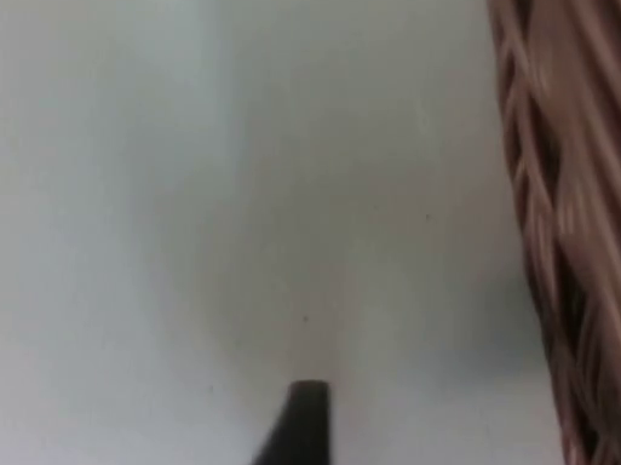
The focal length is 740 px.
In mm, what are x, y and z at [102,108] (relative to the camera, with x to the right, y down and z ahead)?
(-33, -19, 117)

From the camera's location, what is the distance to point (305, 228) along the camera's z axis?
126mm

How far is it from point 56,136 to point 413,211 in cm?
6.0

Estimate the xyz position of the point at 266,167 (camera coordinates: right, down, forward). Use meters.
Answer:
(-0.007, -0.011, 0.124)

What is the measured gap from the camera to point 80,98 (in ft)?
0.380

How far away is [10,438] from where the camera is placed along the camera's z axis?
120mm

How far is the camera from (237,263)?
4.90 inches

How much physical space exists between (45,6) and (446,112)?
6.7 centimetres

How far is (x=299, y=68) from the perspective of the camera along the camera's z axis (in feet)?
0.403

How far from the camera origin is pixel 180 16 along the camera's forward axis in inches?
4.63

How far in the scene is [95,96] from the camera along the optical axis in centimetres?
11.6

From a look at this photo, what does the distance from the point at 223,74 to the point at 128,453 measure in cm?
6.4

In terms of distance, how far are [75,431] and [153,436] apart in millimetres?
12

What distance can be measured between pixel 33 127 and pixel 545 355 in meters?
0.096

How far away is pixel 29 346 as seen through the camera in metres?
0.119

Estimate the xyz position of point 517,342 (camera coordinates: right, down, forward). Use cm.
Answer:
(3.8, 2.0, 13.8)

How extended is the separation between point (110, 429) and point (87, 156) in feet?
0.147

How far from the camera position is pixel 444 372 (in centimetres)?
13.5
